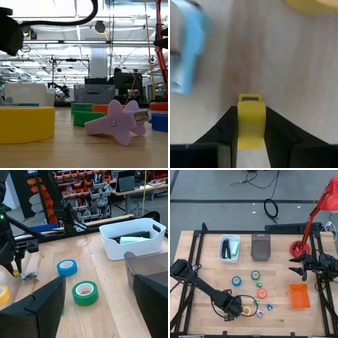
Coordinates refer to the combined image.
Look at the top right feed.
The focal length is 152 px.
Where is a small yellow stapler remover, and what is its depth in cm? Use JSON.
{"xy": [251, 122], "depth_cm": 9.0}
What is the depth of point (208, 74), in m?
0.10
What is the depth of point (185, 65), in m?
0.08
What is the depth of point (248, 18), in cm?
9.3
